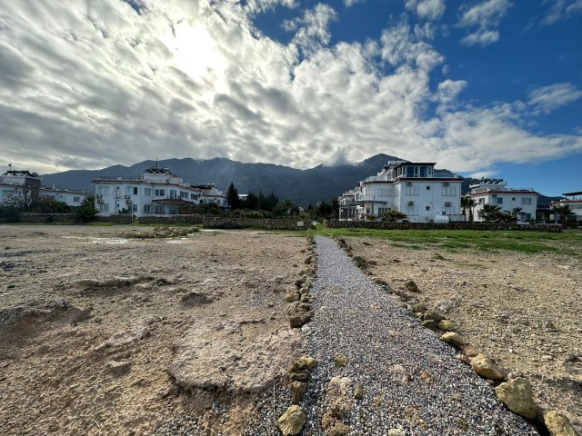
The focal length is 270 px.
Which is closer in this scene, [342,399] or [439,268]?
[342,399]

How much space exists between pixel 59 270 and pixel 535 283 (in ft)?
65.4

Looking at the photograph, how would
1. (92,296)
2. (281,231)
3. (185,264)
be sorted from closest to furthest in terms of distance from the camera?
(92,296)
(185,264)
(281,231)

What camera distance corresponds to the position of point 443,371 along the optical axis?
4379 mm

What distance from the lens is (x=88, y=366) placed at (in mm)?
5188

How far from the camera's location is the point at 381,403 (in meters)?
3.70

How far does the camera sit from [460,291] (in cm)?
944

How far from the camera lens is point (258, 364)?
4781 millimetres

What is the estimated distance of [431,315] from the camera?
6.39 m

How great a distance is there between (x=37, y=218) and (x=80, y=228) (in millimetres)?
18111

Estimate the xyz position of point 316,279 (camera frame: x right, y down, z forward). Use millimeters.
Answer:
(962, 2361, 10227)

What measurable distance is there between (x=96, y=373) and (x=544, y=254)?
24.8 metres

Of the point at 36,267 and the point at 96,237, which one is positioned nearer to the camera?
the point at 36,267

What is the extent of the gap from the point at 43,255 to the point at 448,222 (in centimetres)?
4388

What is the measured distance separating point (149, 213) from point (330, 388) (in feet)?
215

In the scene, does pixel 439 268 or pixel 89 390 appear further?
pixel 439 268

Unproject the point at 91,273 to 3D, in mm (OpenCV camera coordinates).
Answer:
(-8165, 2288, 10875)

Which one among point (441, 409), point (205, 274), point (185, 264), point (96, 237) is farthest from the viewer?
point (96, 237)

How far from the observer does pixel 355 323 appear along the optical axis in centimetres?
607

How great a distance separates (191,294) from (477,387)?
7.77 meters

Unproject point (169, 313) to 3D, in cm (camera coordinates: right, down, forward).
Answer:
(-340, 269, 745)

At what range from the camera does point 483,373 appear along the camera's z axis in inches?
166

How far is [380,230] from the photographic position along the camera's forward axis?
36.4 metres
